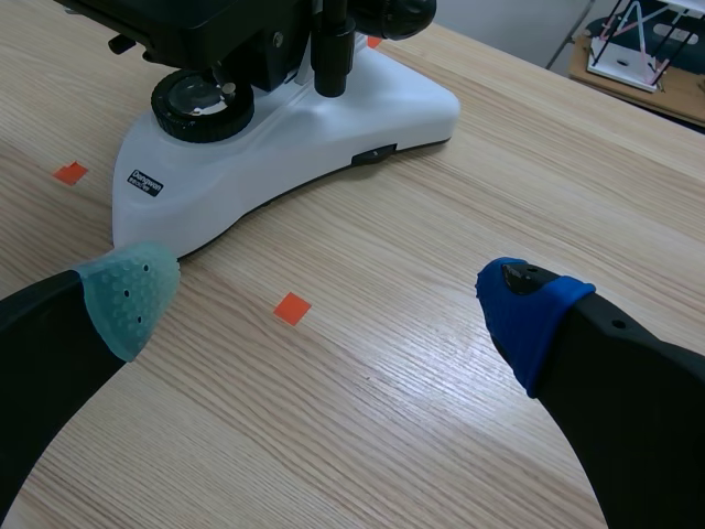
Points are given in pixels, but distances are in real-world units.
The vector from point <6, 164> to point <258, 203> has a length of 8 inches.
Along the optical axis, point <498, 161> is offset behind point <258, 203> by 3 inches.
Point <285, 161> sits 12 inches from the camera.
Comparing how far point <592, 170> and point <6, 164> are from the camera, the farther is point <592, 170>.
